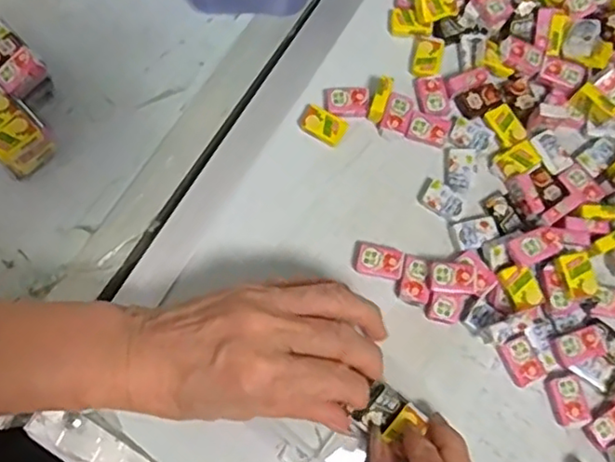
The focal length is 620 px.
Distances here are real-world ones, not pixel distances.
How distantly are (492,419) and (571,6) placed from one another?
25.9 cm

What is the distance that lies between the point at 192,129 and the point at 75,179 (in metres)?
0.077

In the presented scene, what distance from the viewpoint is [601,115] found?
382 millimetres

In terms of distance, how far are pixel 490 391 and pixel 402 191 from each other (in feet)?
0.415

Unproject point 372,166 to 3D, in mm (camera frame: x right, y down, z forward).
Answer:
(41, -40, 387)

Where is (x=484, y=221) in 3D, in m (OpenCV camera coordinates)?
(0.105, -0.006, 0.370)

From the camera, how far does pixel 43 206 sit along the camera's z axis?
1.220 ft

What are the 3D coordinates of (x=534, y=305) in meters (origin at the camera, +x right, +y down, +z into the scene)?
(0.126, 0.041, 0.349)

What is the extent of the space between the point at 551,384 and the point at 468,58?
0.666 feet

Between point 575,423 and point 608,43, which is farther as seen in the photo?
point 608,43

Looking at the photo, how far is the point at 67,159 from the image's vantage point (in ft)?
1.243

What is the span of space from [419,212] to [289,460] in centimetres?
16.2

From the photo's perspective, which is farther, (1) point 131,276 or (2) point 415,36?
(2) point 415,36

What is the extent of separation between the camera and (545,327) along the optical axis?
1.167 feet

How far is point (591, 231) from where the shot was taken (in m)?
0.365

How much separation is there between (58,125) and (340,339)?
22.4 cm

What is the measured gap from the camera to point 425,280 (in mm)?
358

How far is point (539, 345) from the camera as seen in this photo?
1.159 ft

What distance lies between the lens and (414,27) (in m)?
0.399

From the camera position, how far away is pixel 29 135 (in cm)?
34.1

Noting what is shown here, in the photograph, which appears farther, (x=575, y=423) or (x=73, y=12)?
(x=73, y=12)
